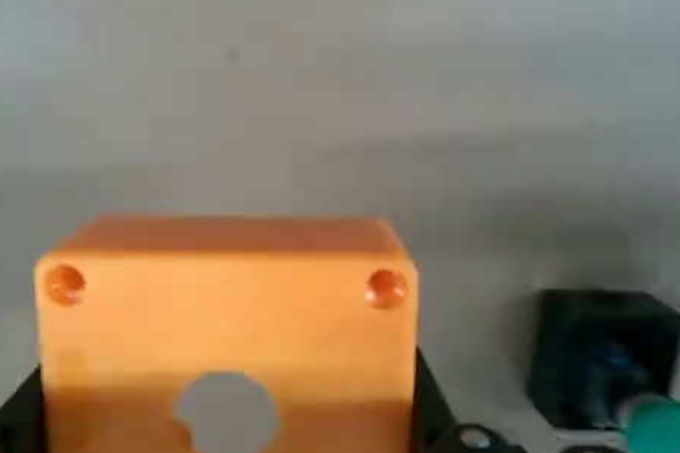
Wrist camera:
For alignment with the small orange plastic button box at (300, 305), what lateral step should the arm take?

The left/right displacement of the small orange plastic button box at (300, 305) relative to the tool tip is 0.015 m right.

